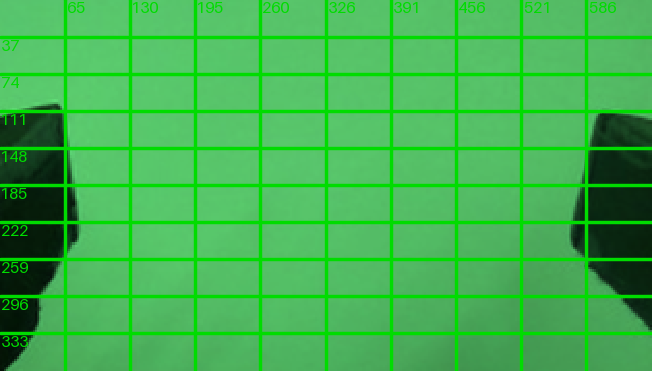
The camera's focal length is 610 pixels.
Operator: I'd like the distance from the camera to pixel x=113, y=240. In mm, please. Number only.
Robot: 185
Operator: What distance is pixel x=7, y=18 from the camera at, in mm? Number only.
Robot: 307
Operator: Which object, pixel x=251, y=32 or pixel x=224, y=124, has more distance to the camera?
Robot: pixel x=251, y=32
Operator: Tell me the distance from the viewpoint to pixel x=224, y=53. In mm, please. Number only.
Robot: 239
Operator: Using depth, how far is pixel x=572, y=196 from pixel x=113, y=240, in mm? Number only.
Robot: 133
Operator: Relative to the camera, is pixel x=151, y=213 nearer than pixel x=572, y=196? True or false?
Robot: False.
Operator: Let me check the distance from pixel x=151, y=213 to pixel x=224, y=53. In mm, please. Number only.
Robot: 80
